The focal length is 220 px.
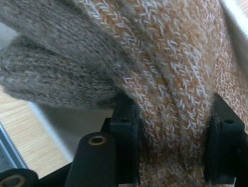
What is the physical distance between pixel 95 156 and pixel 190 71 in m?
0.043

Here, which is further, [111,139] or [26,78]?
[26,78]

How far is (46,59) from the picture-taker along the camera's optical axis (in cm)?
10.0

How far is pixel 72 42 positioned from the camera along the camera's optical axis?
88mm

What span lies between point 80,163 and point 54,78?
49mm

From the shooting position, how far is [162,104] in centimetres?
8.1

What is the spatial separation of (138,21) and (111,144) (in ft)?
0.138

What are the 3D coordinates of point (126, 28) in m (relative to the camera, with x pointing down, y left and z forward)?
(-0.023, -0.001, 0.077)

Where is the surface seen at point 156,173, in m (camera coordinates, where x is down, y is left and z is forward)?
(0.034, -0.014, 0.089)

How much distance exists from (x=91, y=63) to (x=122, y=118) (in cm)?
2.7

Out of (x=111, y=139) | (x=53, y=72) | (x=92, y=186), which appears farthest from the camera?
(x=53, y=72)

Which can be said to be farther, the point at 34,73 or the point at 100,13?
the point at 34,73

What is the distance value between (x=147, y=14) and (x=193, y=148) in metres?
0.052

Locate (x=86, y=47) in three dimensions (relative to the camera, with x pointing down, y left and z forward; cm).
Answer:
(-1.8, 1.4, 8.7)

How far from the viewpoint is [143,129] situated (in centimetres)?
8.5

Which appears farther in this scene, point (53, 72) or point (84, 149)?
point (53, 72)

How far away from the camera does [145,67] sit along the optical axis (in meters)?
0.080

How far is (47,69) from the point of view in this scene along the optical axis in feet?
0.330

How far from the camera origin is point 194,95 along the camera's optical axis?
0.076 m

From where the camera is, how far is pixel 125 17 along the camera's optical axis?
0.251 ft

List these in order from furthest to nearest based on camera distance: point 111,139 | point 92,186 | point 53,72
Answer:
point 53,72 > point 111,139 > point 92,186

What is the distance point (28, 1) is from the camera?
0.294ft

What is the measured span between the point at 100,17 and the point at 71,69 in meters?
0.031
